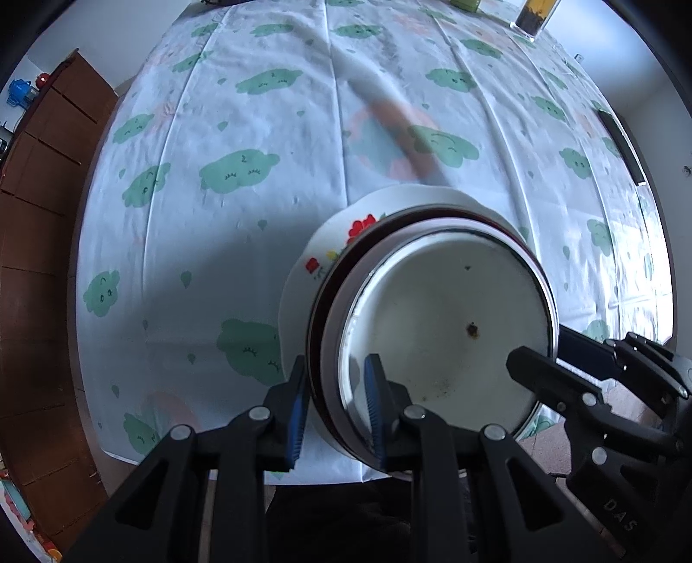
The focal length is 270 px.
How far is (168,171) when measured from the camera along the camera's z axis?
197 millimetres

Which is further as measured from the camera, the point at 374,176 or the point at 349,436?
the point at 374,176

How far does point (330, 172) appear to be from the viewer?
194mm

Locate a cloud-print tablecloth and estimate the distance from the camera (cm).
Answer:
(242, 169), 19.5 cm

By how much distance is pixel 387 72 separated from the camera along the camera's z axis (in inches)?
7.98

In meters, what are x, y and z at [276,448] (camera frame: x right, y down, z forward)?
(-0.018, 0.045, 0.067)

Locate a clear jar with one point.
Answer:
[534,13]

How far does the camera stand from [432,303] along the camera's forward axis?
5.41 inches

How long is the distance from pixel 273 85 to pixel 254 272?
20.1cm

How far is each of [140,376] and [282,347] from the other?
16.1 centimetres

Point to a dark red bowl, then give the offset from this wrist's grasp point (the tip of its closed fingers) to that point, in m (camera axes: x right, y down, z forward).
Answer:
(314, 341), offset (-0.009, -0.018, -0.034)

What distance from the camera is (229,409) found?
0.592ft

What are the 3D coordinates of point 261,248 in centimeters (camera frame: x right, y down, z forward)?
(-5.8, -3.6, 18.9)

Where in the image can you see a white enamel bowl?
(432, 312)

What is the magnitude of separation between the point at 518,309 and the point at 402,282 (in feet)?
0.21

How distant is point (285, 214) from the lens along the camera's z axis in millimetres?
191

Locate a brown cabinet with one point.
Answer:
(43,195)

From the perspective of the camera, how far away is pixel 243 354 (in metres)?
0.18

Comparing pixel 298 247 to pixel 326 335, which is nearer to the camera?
pixel 326 335

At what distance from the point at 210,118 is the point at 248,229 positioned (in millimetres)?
143

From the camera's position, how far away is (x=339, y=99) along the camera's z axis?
200mm

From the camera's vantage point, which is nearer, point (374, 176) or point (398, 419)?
point (398, 419)
